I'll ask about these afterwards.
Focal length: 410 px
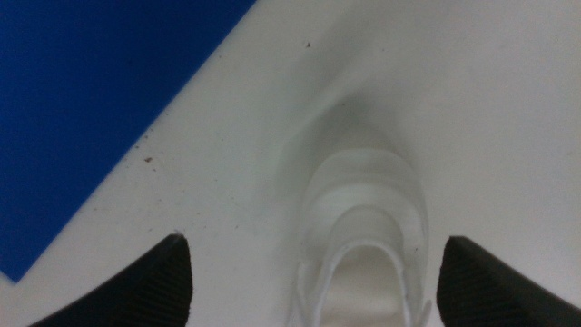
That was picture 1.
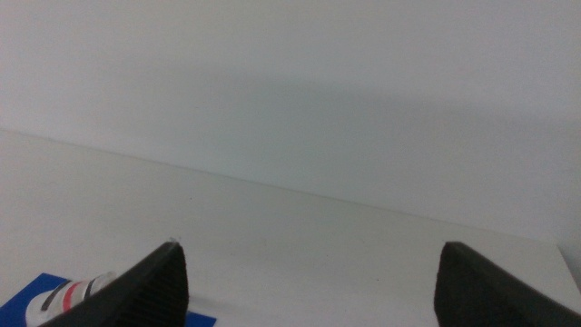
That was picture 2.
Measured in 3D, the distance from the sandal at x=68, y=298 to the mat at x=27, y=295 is 94 millimeters.
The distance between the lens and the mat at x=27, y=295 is 409 millimeters.
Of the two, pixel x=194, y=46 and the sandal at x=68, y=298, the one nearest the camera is the sandal at x=68, y=298.
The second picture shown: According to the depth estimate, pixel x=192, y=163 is 684 millimeters from the camera.
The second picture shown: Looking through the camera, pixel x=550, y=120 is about 517 millimeters away.
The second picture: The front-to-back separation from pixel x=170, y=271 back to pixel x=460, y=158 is 464 millimeters.
